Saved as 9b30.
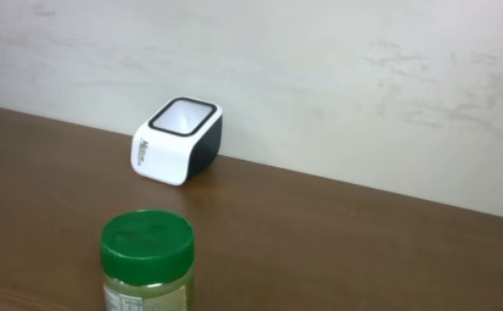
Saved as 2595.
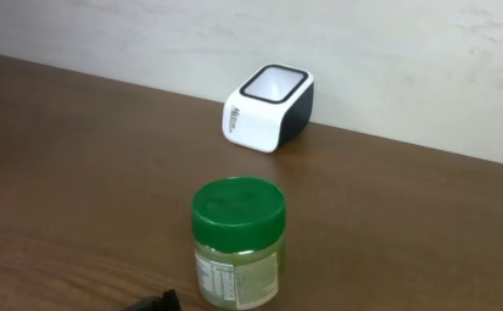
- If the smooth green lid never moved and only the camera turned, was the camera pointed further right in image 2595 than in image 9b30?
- no
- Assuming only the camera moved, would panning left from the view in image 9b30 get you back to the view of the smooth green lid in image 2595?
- yes
